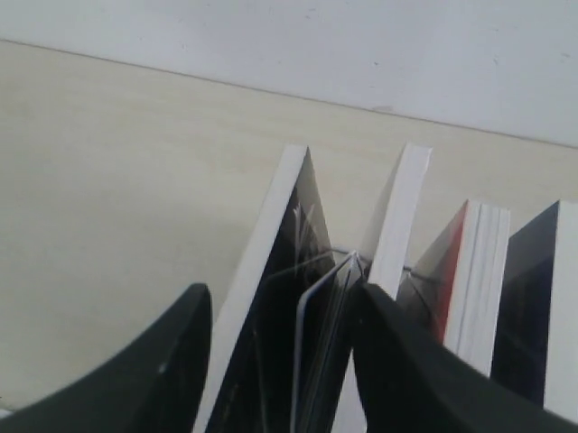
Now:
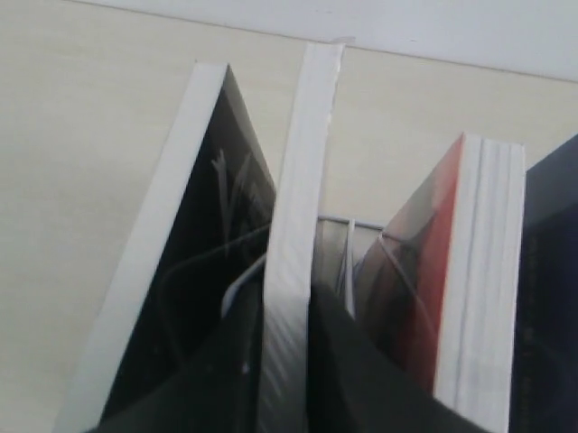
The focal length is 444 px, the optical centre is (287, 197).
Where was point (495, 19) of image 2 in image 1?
[513, 98]
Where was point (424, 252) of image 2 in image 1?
[439, 281]
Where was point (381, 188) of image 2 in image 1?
[411, 236]
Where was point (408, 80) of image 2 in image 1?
[437, 144]
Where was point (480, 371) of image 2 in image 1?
[471, 355]
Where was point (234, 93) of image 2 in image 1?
[309, 164]
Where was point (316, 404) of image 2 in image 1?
on the gripper
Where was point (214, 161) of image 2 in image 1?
[294, 209]
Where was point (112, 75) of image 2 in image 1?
[187, 130]
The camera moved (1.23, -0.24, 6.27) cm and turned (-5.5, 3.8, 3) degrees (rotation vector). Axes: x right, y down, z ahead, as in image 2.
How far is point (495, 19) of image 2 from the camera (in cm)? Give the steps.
In image 1: (513, 98)
Lens distortion: small
Corrected for the turn = (513, 98) rotated by (5.5, -3.8, -3) degrees = (476, 45)
Disparity in y = 45 − 19 = 26 px
Pixels from centre = 45 − 197 = -152 px
Depth = (focal length × move down − pixels from centre × move ahead) / disparity = (444 × (-0.24) − (-152) × 6.27) / 26 = (-106.56 − (-953.04)) / 26 = 846.48 / 26 = 32.6 cm
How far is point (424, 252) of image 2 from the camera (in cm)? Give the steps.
In image 1: (439, 281)
Lens distortion: small
Corrected for the turn = (439, 281) rotated by (5.5, -3.8, -3) degrees = (408, 229)
Disparity in y = 229 − 252 = -23 px
Pixels from centre = 229 − 197 = 32 px
Depth = (focal length × move down − pixels from centre × move ahead) / disparity = (444 × (-0.24) − 32 × 6.27) / (-23) = (-106.56 − 200.64) / (-23) = -307.2 / (-23) = 13.4 cm
